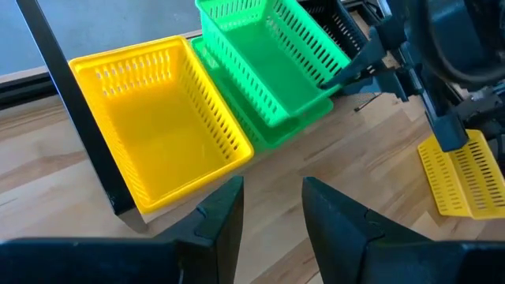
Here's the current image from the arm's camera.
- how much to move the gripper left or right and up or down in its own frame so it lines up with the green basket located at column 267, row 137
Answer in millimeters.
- 3 mm to the right, 34 mm down
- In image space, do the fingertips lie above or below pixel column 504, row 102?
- below
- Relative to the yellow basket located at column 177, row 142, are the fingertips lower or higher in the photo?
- lower
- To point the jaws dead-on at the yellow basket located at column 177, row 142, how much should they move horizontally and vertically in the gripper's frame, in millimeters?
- 96 mm to the left, 40 mm down
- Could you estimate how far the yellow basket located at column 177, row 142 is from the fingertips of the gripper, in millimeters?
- roughly 202 mm
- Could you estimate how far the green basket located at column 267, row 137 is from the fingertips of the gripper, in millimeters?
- roughly 175 mm
